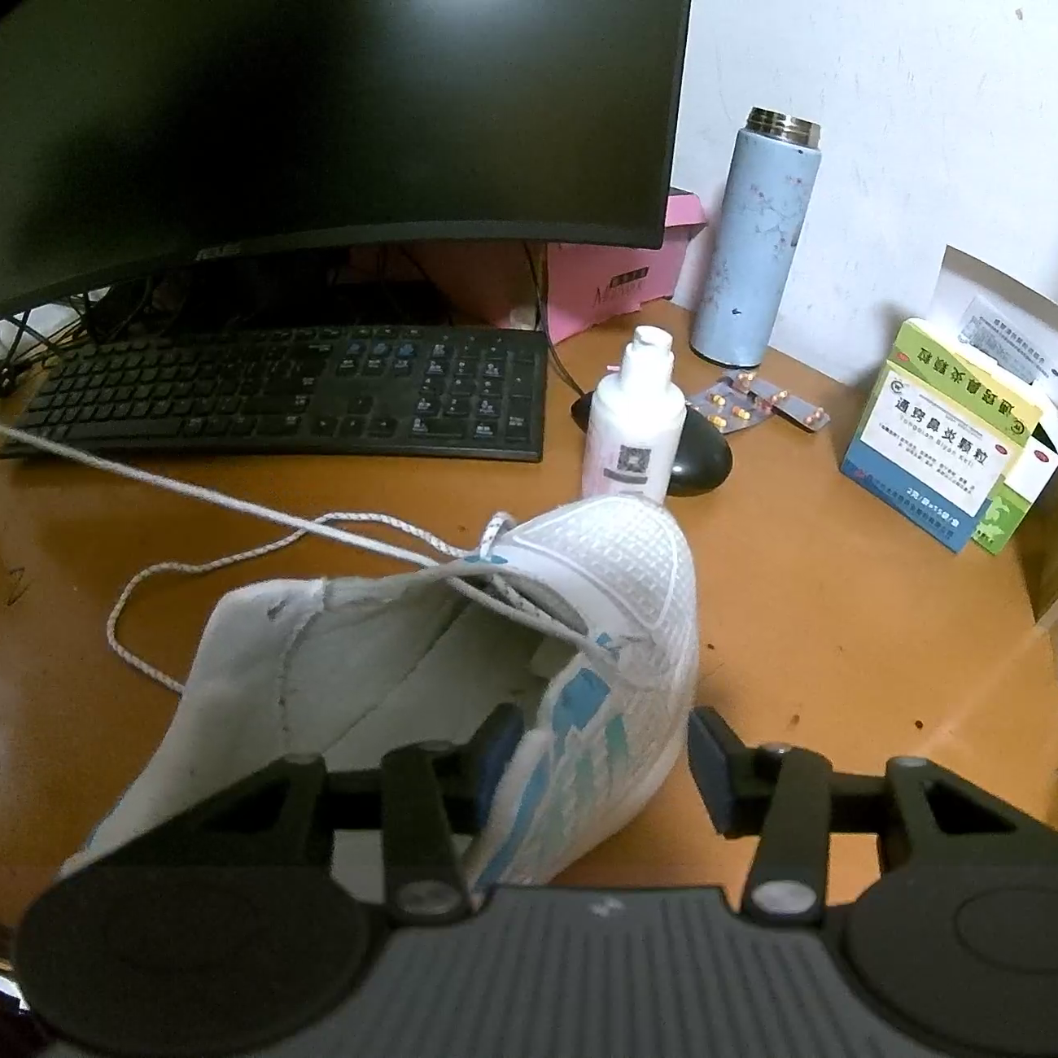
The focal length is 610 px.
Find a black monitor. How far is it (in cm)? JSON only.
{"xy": [308, 123], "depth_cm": 24.6}
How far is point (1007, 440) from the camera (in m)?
0.29
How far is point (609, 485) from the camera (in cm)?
29.5
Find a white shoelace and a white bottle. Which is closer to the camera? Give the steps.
White shoelace: at (202, 497), depth ≈ 30.1 cm
White bottle: at (637, 432), depth ≈ 27.2 cm
Depths: 27.2 < 30.1
Answer: white bottle
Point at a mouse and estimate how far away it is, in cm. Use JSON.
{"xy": [702, 465], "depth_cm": 34.0}
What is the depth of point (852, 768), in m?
0.24
